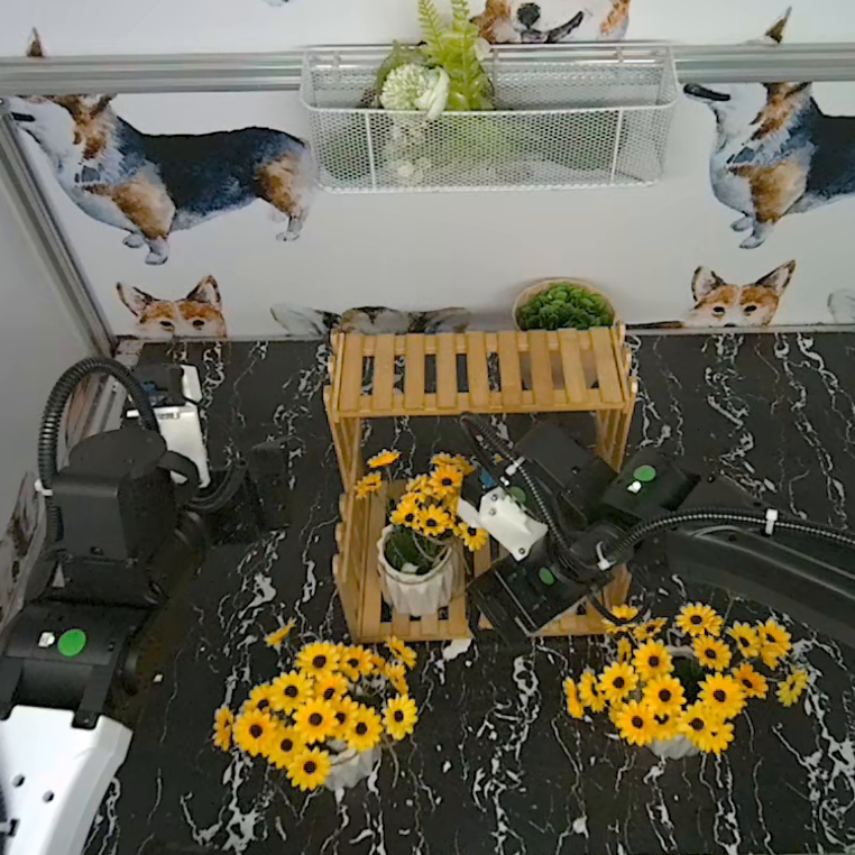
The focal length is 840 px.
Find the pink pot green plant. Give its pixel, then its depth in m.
(551, 303), 1.112 m
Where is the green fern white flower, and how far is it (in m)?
(435, 74), 0.831 m
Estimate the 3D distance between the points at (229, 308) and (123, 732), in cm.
84.7
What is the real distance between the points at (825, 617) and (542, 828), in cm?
43.6
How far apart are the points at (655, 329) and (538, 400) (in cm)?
53.8
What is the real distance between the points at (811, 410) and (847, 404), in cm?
5.0
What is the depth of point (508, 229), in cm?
113.8
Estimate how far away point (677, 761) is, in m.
0.855
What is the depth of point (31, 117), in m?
0.995
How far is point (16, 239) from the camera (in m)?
1.066
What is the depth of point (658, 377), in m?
1.199
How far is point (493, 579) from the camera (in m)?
0.719
